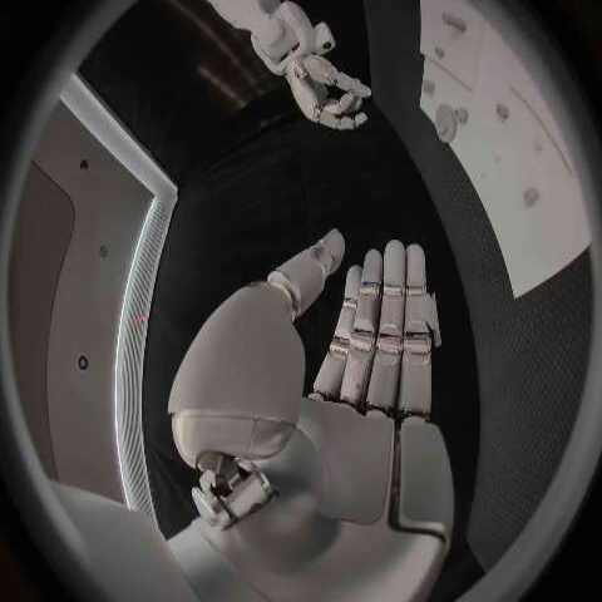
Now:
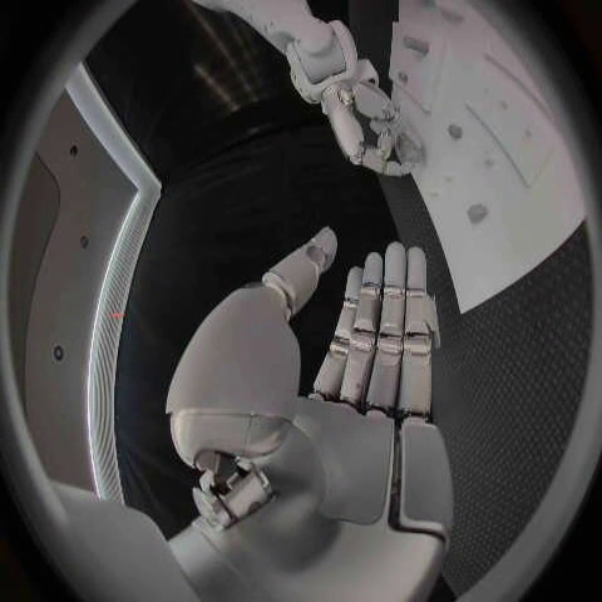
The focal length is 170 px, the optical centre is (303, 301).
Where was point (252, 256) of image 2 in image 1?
[277, 250]
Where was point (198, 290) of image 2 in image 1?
[223, 288]
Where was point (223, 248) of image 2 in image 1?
[246, 244]
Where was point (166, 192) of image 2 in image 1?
[182, 194]
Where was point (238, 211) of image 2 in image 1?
[259, 205]
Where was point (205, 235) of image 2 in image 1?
[225, 232]
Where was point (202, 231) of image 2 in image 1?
[223, 229]
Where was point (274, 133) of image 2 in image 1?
[288, 124]
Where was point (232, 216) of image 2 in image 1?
[253, 211]
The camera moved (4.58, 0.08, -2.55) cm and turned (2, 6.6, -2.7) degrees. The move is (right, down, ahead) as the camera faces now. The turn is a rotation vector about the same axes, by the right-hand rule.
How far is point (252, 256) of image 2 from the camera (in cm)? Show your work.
Same point in image 1: (277, 250)
Lens distortion: too large to triangulate
Estimated depth ≈ 80.1 cm
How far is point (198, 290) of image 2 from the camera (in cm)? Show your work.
Same point in image 1: (223, 288)
Lens distortion: too large to triangulate
Estimated depth ≈ 80.0 cm
